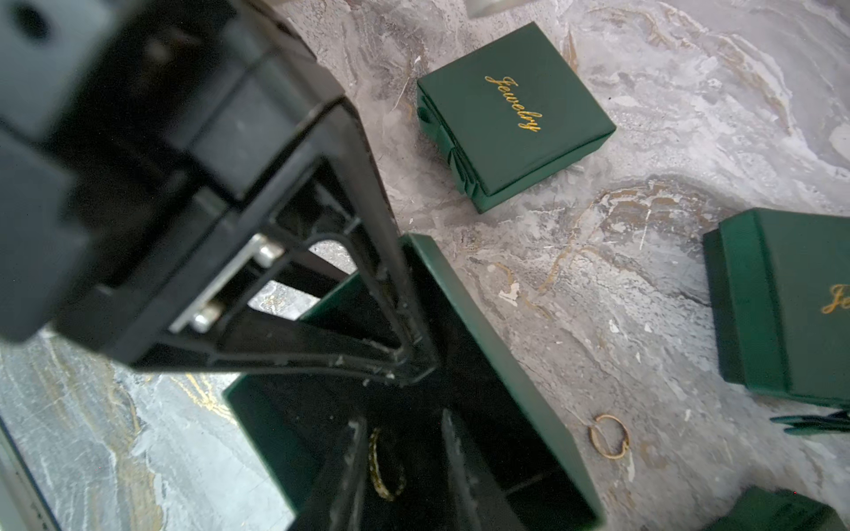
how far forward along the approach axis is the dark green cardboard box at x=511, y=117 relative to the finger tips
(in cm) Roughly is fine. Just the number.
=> 13
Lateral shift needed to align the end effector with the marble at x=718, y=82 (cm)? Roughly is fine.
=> right 22
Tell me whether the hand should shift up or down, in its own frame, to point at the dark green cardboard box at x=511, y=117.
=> up
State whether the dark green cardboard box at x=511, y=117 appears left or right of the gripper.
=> right
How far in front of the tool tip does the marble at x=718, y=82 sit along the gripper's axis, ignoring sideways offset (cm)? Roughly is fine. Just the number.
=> 19
